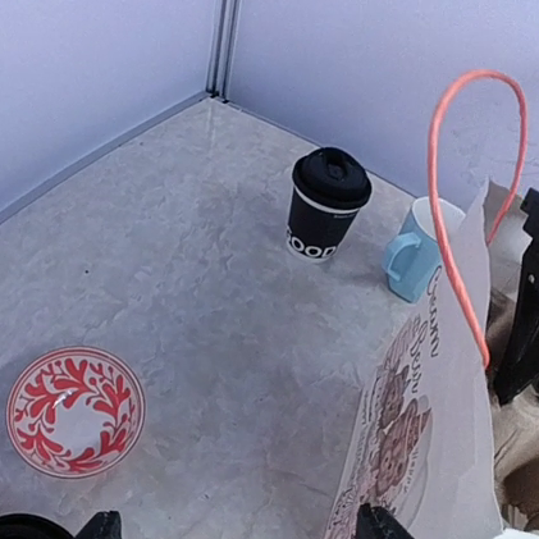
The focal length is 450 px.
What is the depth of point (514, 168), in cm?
60.4
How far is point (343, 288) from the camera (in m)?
0.53
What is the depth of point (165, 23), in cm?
60.5
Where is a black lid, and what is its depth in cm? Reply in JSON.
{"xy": [328, 176], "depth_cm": 45.6}
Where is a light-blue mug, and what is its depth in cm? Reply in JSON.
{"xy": [410, 255], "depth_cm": 46.8}
